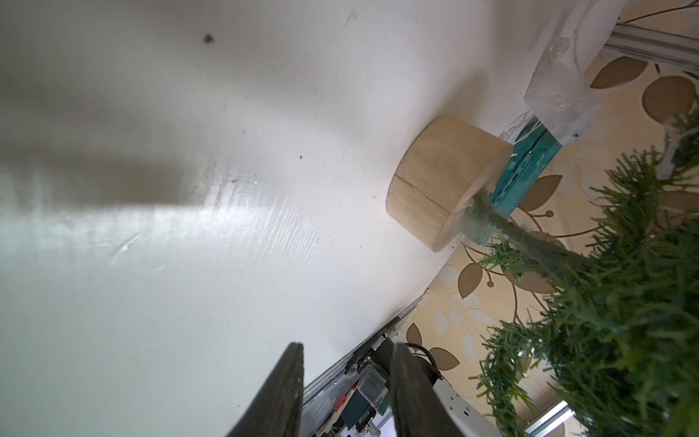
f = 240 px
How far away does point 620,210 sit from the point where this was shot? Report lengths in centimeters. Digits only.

14.2

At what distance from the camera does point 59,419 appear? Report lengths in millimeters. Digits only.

101

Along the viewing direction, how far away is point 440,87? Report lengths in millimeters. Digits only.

159

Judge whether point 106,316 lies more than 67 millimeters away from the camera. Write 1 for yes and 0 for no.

1

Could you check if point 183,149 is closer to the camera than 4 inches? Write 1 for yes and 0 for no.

1

